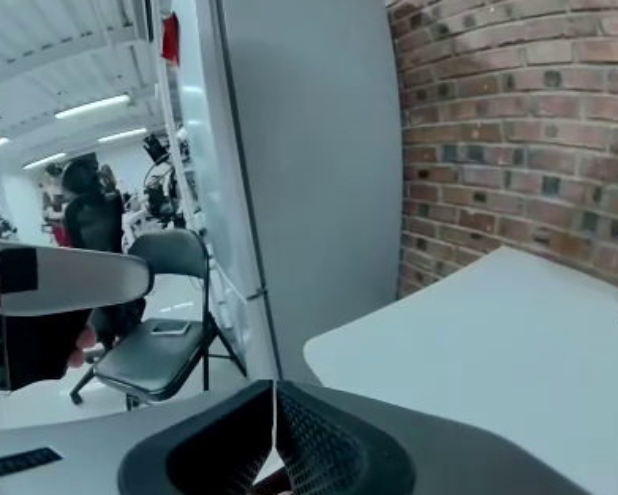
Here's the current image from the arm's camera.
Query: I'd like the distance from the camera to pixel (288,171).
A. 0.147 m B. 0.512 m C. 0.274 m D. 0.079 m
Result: B
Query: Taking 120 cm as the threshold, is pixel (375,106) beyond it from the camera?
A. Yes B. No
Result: B
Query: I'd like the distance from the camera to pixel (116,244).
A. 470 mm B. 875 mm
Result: B
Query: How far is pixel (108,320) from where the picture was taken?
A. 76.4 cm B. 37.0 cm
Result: A
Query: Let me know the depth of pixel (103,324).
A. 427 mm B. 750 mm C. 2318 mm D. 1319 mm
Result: B
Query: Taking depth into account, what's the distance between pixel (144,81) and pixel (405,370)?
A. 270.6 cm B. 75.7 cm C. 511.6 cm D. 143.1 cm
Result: C
